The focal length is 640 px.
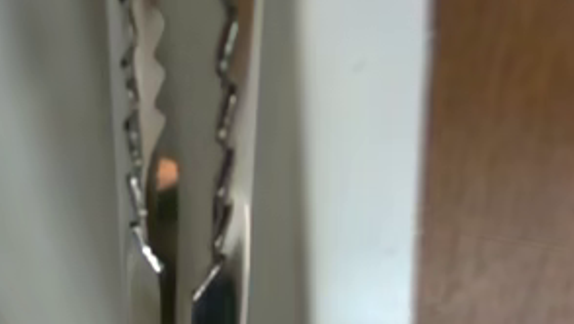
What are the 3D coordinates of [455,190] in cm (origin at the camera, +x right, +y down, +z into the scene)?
(3.9, 0.7, 15.6)

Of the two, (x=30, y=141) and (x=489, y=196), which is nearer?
(x=30, y=141)

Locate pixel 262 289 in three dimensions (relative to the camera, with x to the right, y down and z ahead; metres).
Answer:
(-0.006, 0.030, 0.149)

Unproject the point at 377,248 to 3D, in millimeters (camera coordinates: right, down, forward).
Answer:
(21, 21, 156)

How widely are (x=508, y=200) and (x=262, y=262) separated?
6.2cm

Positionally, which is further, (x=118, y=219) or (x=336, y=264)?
(x=336, y=264)

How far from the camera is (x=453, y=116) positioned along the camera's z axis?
14.8 cm

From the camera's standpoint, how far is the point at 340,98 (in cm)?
13.7

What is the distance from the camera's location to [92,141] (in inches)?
4.67

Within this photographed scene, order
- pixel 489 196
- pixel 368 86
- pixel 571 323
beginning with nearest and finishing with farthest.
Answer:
pixel 368 86 < pixel 489 196 < pixel 571 323

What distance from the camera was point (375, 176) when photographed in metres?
0.148

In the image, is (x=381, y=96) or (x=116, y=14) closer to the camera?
(x=116, y=14)

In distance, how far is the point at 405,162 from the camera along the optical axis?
149mm

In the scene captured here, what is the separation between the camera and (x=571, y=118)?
0.157 metres

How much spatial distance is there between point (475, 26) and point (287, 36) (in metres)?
0.041

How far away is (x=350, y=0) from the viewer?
0.130 m

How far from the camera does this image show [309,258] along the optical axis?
0.150m

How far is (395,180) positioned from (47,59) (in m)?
0.081

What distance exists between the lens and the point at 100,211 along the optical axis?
0.124m

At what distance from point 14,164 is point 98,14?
0.033 metres

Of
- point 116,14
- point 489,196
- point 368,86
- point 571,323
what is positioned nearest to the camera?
point 116,14

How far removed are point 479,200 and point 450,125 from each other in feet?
0.073

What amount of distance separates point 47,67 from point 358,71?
0.205 feet
